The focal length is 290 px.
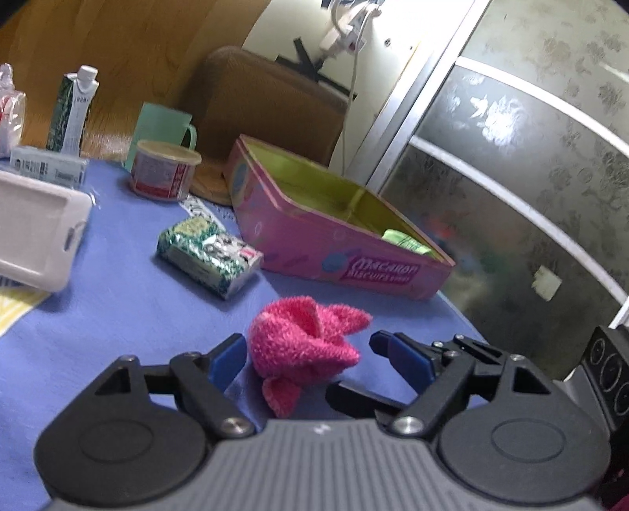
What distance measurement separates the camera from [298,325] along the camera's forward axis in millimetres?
158

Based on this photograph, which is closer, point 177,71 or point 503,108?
point 177,71

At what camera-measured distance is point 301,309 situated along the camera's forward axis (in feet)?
0.524

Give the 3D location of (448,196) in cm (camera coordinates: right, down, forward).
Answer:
(29.1, -16.6, 61.5)

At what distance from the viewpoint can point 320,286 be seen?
0.302 metres

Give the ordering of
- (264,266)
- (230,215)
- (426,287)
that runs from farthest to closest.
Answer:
(426,287)
(230,215)
(264,266)

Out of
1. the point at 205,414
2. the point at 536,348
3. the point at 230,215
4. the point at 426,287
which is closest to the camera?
the point at 205,414

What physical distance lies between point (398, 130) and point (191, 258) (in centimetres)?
66.5

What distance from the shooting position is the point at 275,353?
139 millimetres

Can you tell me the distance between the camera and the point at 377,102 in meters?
0.645

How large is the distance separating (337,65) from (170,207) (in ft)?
1.559

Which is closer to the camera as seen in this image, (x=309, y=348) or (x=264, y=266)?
(x=309, y=348)

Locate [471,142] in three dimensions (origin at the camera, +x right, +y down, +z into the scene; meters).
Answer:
(0.346, -0.291, 0.567)

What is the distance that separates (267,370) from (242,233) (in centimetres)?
19.2

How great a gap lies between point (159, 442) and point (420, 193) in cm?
70.8

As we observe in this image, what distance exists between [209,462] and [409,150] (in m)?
0.758

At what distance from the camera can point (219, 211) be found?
13.02 inches

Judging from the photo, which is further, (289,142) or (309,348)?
(289,142)

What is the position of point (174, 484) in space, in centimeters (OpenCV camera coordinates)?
(-2.7, 4.0, 3.8)

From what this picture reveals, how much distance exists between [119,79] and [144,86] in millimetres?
46

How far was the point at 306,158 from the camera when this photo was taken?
59.8cm

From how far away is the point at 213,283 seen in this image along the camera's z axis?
20.4cm

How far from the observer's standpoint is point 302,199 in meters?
0.531
